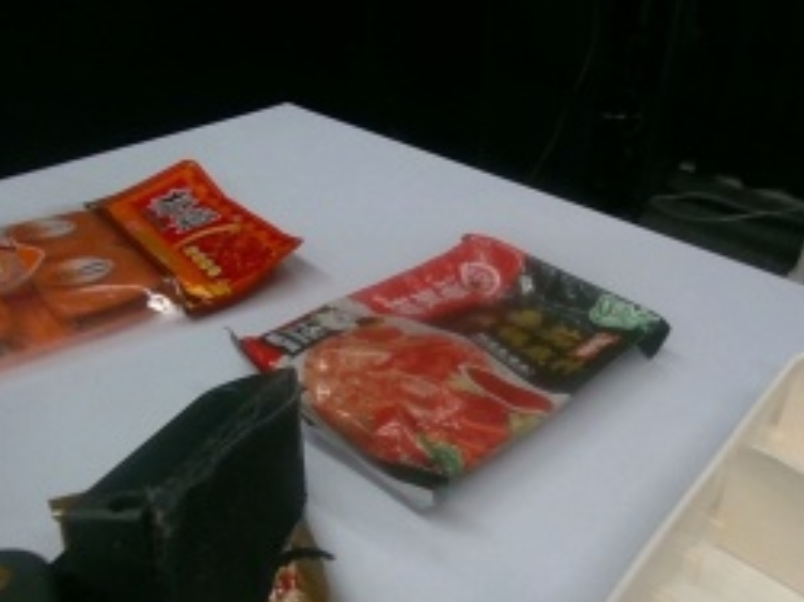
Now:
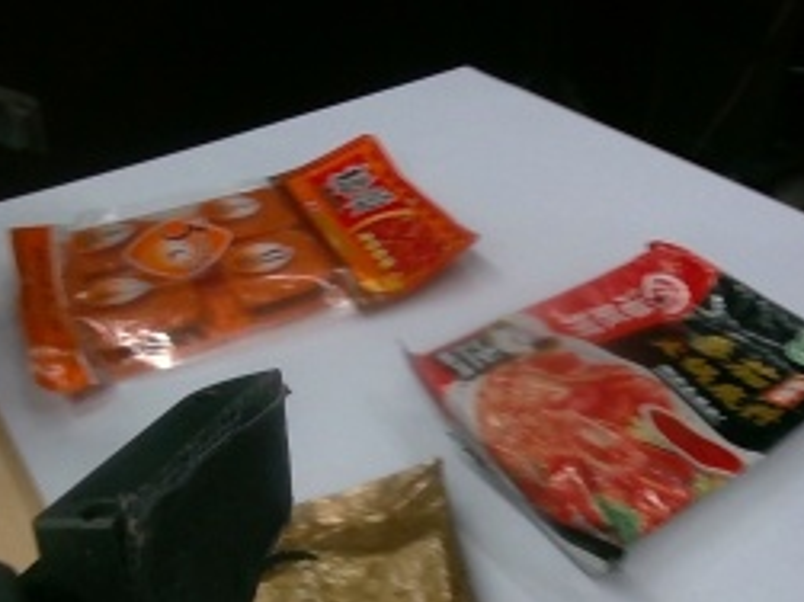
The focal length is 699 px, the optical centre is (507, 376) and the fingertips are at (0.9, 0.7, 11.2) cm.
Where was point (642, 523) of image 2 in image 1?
[463, 456]
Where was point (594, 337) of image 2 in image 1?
[415, 316]
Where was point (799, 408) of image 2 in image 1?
[599, 357]
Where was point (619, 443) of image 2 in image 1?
[439, 393]
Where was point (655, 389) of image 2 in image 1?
[471, 351]
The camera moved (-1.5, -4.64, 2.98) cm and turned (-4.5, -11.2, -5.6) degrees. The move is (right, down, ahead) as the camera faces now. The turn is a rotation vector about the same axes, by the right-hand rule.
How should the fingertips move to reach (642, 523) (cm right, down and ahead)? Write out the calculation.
Match in image 1: (463, 456)
Lens distortion: small
Corrected for the turn = (463, 456) rotated by (4.5, 11.2, 5.6) degrees = (595, 403)
Parallax in y = 403 − 523 = -120 px
Pixels from centre = 403 − 376 = 27 px
Depth = (focal length × move down − pixels from centre × move ahead) ÷ parallax = (699 × (-4.64) − 27 × 2.98) ÷ (-120) = (-3243.36 − 80.46) ÷ (-120) = -3323.82 ÷ (-120) = 27.7 cm
Right of the camera = (x − centre x) × depth ÷ focal length = (642 − 507) × 27.7 ÷ 699 = 5.3 cm
Down from the camera = (y − centre y) × depth ÷ focal length = (523 − 376) × 27.7 ÷ 699 = 5.8 cm
Offset = (right, down, depth) − fingertips = (5.3, 5.8, 27.7) − (0.9, 0.7, 11.2) = (4.4, 5.1, 16.5) cm
Between the fingers? no
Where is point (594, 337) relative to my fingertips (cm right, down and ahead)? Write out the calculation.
Match in image 1: (415, 316)
Lens distortion: small
Corrected for the turn = (415, 316) rotated by (4.5, 11.2, 5.6) degrees = (561, 259)
Parallax in y = 259 − 337 = -78 px
Pixels from centre = 259 − 376 = -117 px
Depth = (focal length × move down − pixels from centre × move ahead) ÷ parallax = (699 × (-4.64) − (-117) × 2.98) ÷ (-78) = (-3243.36 − (-348.66)) ÷ (-78) = -2894.7 ÷ (-78) = 37.1 cm
Right of the camera = (x − centre x) × depth ÷ focal length = (594 − 507) × 37.1 ÷ 699 = 4.6 cm
Down from the camera = (y − centre y) × depth ÷ focal length = (337 − 376) × 37.1 ÷ 699 = -2.1 cm
Offset = (right, down, depth) − fingertips = (4.6, -2.1, 37.1) − (0.9, 0.7, 11.2) = (3.7, -2.8, 25.9) cm
Between the fingers? no
